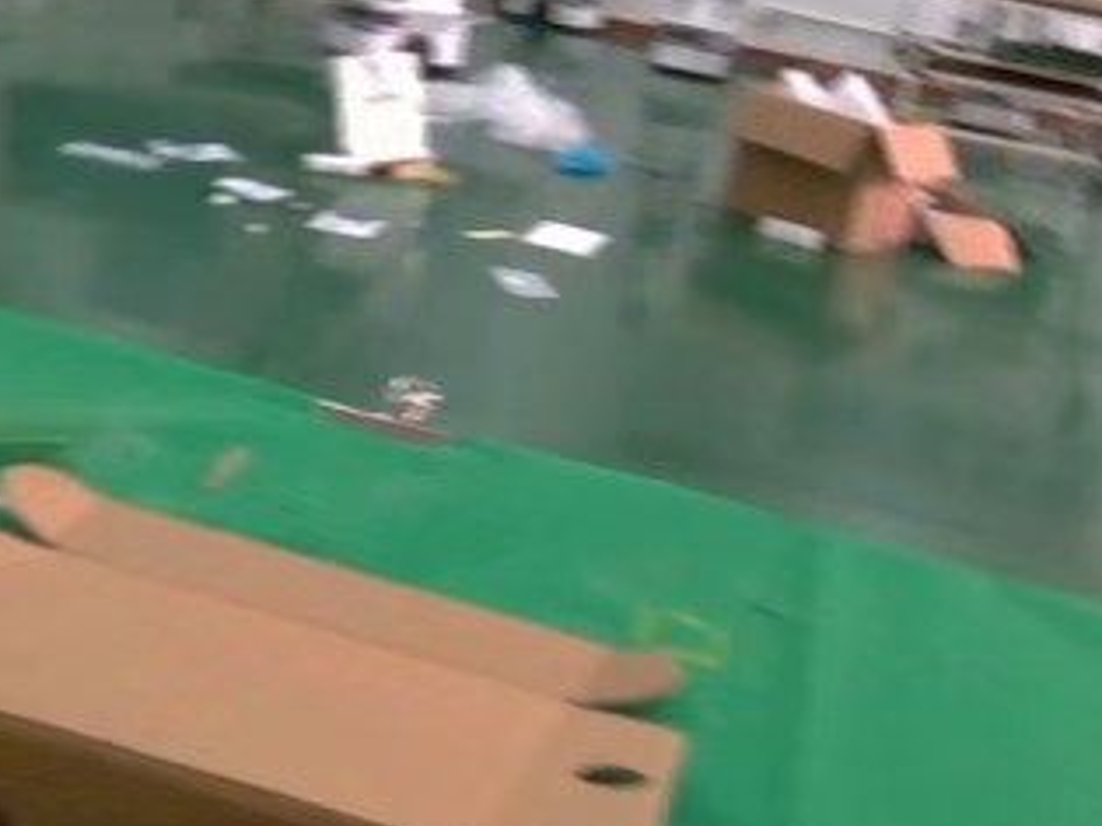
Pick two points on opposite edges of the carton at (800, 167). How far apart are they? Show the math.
True span ≈ 59.1 cm
Endpoints: (735, 152), (919, 195)
Span in the image = √((919 − 735)² + (195 − 152)²) = 189 px
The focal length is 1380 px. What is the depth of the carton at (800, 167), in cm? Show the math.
Distance from the camera = focal length × true span ÷ span in the image = 1380 × 59.1 ÷ 189 = 431.5 cm
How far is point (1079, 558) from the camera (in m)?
2.772
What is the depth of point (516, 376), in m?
3.058
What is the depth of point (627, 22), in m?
5.881
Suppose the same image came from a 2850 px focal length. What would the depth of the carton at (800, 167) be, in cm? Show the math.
Distance from the camera = focal length × true span ÷ span in the image = 2850 × 59.1 ÷ 189 = 891.2 cm
